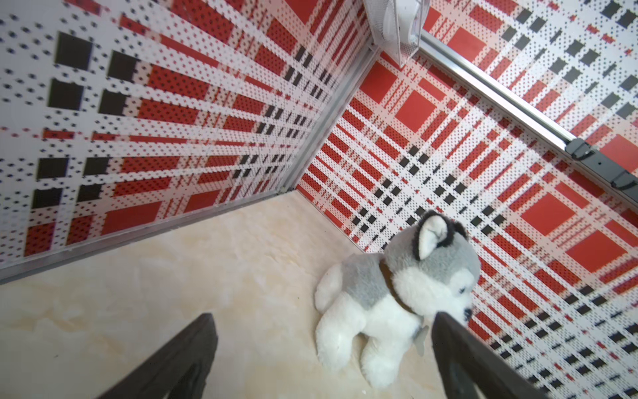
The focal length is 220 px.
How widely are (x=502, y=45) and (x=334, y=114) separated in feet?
1.23

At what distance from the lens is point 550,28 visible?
43.6cm

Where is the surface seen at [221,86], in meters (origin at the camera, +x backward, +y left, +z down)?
(-0.287, 0.129, -0.133)

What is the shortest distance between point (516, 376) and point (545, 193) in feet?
2.01

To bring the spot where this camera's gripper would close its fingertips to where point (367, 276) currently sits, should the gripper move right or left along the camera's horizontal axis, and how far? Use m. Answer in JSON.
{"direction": "right", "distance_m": 0.060}

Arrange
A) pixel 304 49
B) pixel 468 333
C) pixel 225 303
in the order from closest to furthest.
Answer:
pixel 468 333
pixel 225 303
pixel 304 49

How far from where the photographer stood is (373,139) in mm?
592

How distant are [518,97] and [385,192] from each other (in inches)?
12.77

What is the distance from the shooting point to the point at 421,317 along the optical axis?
280 millimetres

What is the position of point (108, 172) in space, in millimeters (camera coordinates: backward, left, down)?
(-244, 233, -25)

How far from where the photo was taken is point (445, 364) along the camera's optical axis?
85 mm

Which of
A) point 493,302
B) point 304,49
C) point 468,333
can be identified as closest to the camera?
point 468,333

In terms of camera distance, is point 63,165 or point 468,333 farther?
point 63,165

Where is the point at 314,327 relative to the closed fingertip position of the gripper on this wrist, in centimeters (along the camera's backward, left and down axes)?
(-22.9, 1.1, 12.5)

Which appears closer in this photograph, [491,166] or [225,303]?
[225,303]

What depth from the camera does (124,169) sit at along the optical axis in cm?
25.6

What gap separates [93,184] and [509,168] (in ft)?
2.36

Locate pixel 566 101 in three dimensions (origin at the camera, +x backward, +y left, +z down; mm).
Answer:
(-447, -489, -179)

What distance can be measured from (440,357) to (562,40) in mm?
641

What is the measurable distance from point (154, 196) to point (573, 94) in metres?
0.77

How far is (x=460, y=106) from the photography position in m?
0.51

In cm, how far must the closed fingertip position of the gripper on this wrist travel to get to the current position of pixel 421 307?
21.0

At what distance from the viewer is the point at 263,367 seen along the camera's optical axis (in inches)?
9.63

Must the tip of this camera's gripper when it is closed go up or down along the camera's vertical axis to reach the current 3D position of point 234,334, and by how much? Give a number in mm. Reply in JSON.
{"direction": "down", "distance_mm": 94}

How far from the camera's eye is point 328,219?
0.63m

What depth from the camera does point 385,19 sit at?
38.3 centimetres

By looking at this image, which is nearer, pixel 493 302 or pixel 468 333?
pixel 468 333
